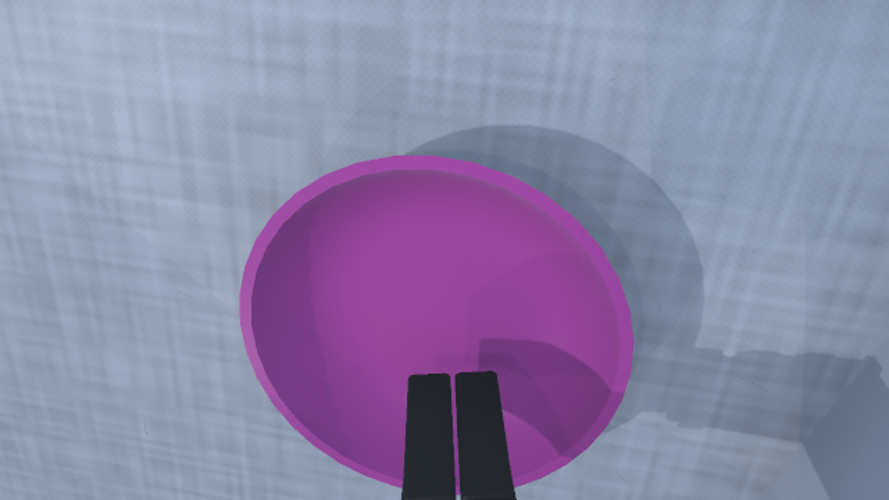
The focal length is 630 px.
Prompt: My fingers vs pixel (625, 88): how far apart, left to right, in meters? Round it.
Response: 0.04 meters right

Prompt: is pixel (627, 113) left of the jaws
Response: No

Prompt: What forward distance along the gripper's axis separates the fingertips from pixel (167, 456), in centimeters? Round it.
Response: 3 centimeters

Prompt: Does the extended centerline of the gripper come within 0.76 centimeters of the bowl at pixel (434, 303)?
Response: No

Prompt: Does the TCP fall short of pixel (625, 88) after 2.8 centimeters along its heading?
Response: No

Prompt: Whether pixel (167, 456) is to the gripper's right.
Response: No

